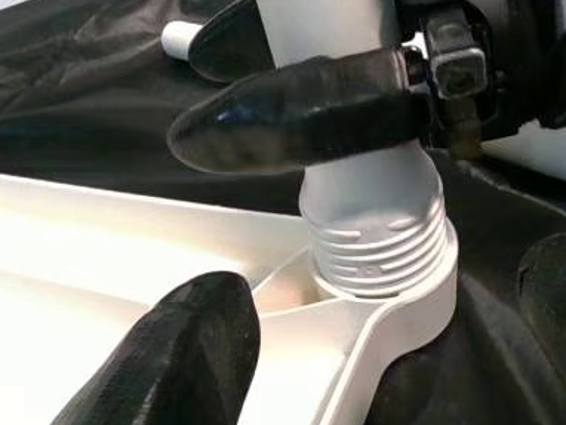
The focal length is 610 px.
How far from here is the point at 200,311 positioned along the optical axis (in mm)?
84

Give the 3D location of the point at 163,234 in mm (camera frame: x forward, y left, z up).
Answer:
(234, 45, -9)

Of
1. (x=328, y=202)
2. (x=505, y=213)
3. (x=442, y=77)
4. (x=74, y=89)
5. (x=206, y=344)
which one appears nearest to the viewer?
(x=206, y=344)

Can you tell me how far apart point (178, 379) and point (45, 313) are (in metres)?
0.175

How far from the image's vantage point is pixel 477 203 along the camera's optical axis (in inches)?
9.36

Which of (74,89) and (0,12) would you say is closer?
(74,89)

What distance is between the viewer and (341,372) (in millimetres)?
176

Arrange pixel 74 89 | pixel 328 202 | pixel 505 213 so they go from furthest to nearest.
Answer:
pixel 74 89, pixel 505 213, pixel 328 202

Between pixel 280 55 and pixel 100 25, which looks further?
pixel 100 25

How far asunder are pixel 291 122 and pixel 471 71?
4.1cm

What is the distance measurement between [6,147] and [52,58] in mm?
88

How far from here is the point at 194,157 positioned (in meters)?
0.151

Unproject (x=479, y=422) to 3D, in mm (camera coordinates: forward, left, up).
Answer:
(177, -60, -64)

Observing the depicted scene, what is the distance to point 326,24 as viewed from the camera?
0.140 meters

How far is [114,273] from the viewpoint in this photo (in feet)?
0.752

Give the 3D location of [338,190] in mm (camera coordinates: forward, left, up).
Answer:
(169, -16, 6)

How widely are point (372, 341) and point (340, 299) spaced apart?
1.6 cm

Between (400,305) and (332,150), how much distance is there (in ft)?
0.210

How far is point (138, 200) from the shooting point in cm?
23.0

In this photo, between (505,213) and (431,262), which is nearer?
(431,262)

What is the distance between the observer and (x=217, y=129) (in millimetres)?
143

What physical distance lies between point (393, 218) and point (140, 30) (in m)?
0.286

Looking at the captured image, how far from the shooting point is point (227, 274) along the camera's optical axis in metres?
0.100
